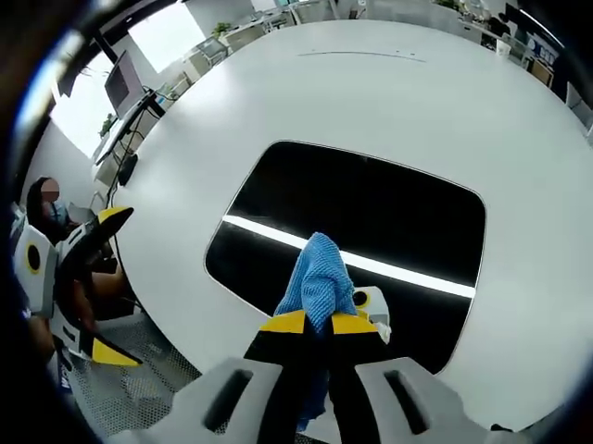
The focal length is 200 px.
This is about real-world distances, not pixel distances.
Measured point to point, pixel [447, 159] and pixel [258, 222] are 19.6 cm apart.
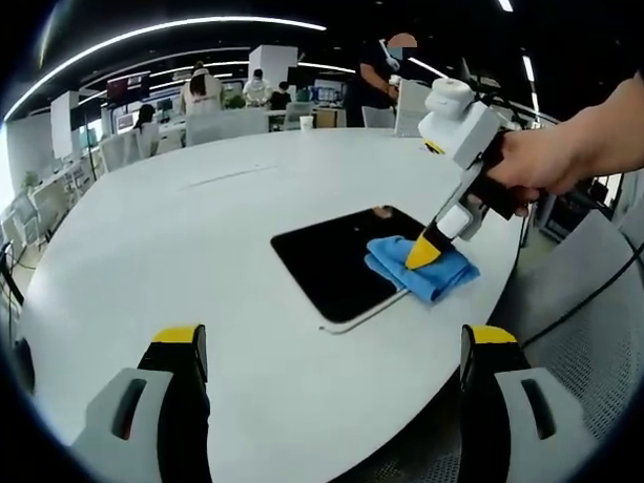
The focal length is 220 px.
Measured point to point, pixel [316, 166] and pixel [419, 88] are 107.9 cm apart.
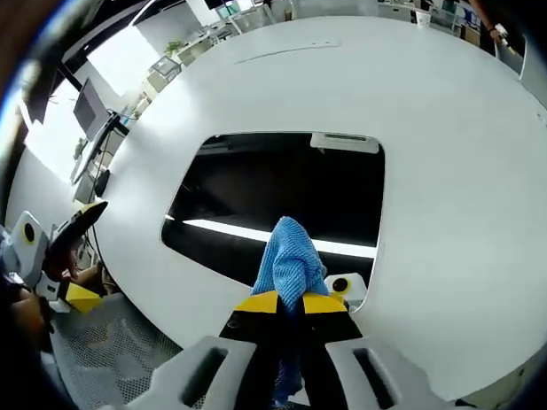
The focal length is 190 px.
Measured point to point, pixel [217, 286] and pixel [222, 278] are 1.0 cm apart.
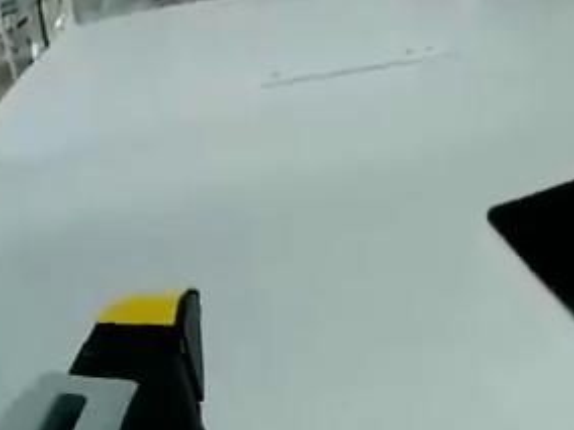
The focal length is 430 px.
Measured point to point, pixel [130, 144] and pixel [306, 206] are 25.2 cm apart.
